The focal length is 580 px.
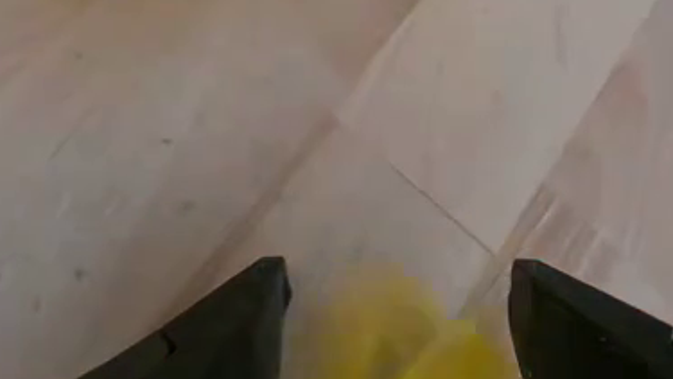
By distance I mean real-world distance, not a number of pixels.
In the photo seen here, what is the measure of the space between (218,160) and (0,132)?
0.108 ft

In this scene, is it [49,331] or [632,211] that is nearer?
[49,331]

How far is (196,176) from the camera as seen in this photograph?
95 millimetres

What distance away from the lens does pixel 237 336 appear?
0.250 feet

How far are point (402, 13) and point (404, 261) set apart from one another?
0.046 metres

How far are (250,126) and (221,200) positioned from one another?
13 mm

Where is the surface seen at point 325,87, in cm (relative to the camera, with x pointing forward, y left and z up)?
(10.2, 0.2, 1.8)

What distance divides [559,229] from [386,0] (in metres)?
0.055

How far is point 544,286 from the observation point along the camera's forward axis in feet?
0.299

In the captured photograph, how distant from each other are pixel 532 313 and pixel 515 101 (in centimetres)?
4.2

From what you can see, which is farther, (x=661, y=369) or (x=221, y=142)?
(x=221, y=142)

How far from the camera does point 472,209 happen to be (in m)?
0.109

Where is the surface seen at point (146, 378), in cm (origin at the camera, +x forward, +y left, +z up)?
(6.3, 2.1, -2.0)

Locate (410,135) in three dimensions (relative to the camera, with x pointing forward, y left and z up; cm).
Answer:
(10.6, -1.3, 1.0)

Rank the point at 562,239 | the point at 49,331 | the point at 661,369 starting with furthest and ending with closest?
the point at 562,239, the point at 49,331, the point at 661,369

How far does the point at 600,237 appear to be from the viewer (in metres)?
0.117

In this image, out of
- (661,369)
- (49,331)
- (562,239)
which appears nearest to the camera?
(661,369)

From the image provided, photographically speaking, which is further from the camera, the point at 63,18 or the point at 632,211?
the point at 632,211

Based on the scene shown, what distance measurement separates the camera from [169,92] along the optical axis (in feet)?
0.310

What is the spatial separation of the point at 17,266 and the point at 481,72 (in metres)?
0.087

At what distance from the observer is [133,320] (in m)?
0.092

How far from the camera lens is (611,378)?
0.073 metres

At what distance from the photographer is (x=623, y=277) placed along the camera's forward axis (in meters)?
0.118
